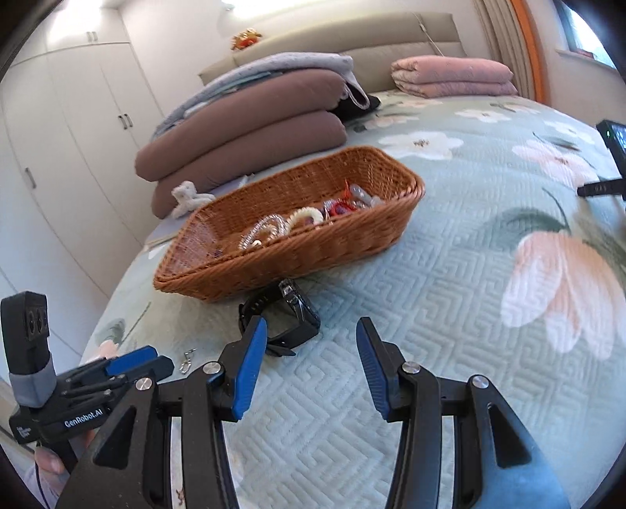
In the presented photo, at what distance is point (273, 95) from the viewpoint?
48.0cm

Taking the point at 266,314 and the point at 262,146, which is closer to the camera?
the point at 266,314

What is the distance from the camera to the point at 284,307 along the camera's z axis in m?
0.223

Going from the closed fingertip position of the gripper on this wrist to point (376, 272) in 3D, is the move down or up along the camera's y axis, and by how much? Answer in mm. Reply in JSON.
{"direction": "up", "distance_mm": 25}

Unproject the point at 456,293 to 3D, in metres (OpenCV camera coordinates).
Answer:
(0.118, 0.027, 0.170)

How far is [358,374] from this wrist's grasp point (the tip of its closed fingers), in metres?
0.060

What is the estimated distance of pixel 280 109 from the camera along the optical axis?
0.501m

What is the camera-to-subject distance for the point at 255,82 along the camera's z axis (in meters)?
0.503

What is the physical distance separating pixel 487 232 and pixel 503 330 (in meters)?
0.113

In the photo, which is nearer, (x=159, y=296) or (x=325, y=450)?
(x=325, y=450)

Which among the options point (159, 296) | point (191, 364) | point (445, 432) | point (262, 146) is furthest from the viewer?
point (262, 146)

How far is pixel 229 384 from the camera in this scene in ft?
0.236

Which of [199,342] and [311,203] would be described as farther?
[311,203]

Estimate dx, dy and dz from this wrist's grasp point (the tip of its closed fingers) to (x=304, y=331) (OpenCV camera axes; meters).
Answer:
(-0.006, 0.017, 0.045)

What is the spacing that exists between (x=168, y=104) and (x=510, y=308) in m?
2.293

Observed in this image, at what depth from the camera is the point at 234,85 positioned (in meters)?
0.509

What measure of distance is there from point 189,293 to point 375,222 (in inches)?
7.71

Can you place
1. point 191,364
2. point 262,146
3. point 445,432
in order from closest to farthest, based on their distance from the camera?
point 445,432
point 191,364
point 262,146

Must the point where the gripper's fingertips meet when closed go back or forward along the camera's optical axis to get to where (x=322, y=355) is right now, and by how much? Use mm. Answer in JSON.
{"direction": "forward", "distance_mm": 45}

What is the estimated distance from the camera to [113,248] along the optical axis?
988 mm

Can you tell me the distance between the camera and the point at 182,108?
1.840ft

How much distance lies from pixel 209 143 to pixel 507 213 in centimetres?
63.8

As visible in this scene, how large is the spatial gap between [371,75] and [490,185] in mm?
1427

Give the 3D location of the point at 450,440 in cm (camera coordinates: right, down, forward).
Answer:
(8.3, 10.8, 9.6)

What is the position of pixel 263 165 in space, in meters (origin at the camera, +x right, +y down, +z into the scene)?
(-0.123, -0.242, 0.574)

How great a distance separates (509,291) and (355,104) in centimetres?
73.1

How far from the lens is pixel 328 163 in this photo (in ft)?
1.053
